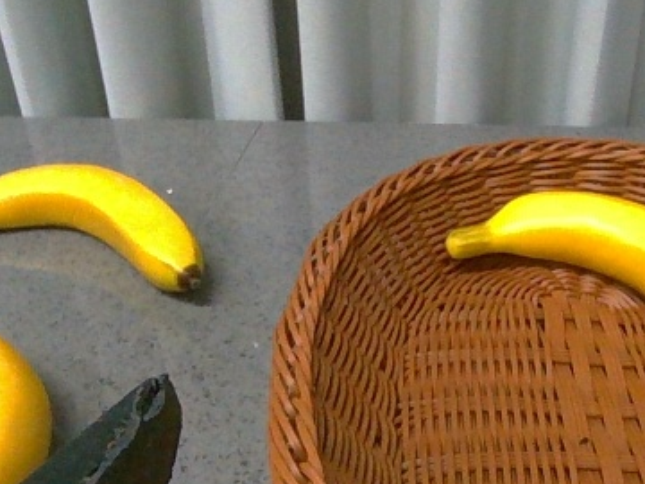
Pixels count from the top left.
Input: Toward which side edge of the image should the banana @ 94,199 be moved to line up with the gripper?
Output: Right
Input: The banana @ 94,199 is the target. Which way does the wicker basket @ 516,463 have to move in the image to reach it, right or left?
Output: Left
Input: in the picture, is the wicker basket @ 516,463 down or up relative to the banana @ 94,199?
Output: Down
